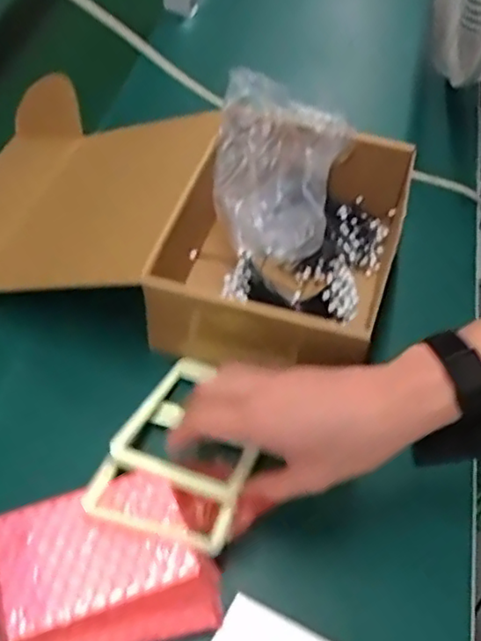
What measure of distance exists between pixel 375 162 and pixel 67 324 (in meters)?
0.339

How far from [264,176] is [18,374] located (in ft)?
1.014

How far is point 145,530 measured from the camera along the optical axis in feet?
1.347

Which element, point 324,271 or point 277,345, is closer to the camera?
point 277,345

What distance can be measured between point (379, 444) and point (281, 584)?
0.133 meters

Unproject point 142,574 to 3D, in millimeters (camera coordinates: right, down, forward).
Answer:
(-64, 166, 395)

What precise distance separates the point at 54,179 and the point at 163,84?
34.8 centimetres

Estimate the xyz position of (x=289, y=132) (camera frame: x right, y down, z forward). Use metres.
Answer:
(0.047, -0.179, 0.644)

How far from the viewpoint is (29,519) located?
419mm

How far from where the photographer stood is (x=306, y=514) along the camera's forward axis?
18.64 inches

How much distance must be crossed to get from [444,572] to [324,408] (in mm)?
169

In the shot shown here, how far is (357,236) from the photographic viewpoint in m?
0.656

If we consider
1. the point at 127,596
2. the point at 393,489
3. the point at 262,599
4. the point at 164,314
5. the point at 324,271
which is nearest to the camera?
the point at 127,596

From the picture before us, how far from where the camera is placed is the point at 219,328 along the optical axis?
56.1 centimetres

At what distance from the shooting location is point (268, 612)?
1.378 ft

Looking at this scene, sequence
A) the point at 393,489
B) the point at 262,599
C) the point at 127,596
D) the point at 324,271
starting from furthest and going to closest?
the point at 324,271 → the point at 393,489 → the point at 262,599 → the point at 127,596

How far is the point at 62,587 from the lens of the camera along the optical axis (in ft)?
1.267

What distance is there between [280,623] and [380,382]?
18.2cm

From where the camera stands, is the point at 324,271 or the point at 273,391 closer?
the point at 273,391

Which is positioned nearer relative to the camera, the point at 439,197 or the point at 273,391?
the point at 273,391

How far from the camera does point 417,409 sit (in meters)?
0.388

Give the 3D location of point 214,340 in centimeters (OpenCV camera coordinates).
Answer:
(-2.3, 1.8, 56.4)

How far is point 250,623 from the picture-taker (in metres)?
0.413
